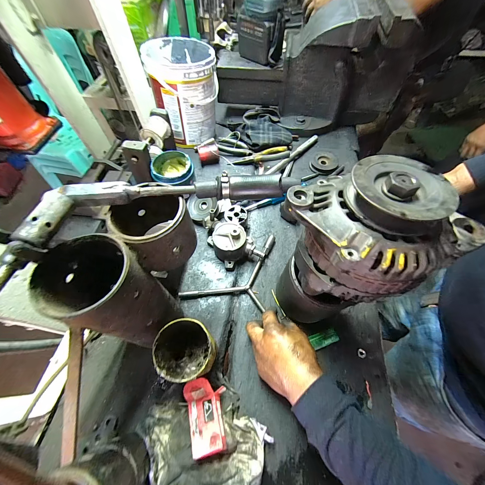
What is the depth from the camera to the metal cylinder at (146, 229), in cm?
28.1
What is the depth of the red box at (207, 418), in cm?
31.6
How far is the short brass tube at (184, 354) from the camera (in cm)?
33.4
